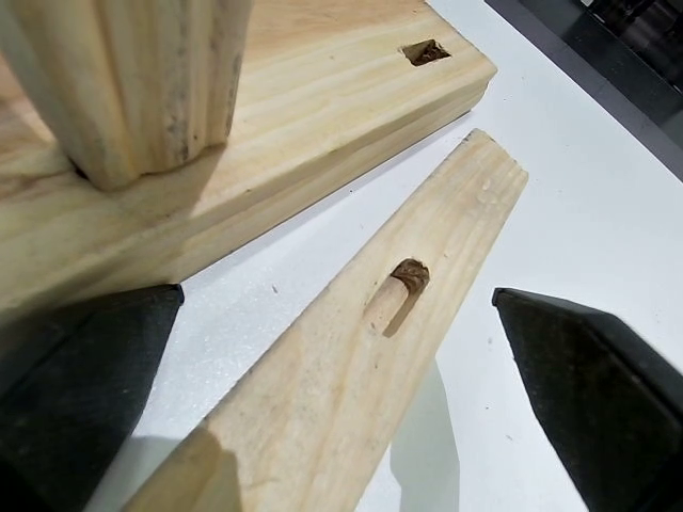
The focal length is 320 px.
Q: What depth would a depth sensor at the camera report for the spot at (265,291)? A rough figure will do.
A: 10cm.
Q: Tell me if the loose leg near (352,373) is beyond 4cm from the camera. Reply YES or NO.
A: YES.
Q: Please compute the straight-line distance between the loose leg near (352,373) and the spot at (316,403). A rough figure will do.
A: 1cm.
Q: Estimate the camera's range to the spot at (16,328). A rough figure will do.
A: 6cm.
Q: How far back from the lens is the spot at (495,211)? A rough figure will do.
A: 13cm.
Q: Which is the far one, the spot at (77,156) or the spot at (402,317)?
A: The spot at (402,317).
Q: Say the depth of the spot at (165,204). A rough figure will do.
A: 8cm.
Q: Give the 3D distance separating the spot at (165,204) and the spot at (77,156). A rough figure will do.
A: 2cm.
